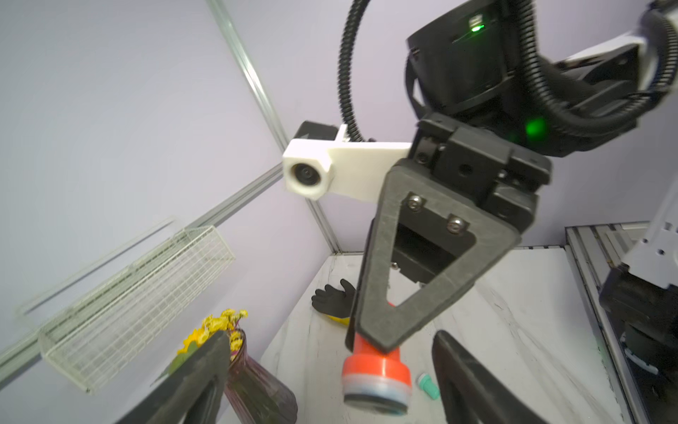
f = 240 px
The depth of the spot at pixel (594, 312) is 426 mm.
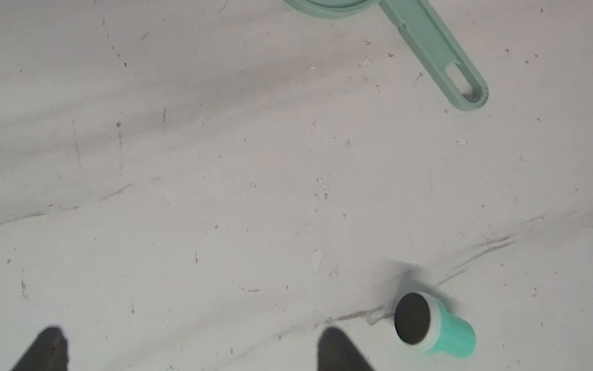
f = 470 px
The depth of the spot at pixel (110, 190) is 234 mm.
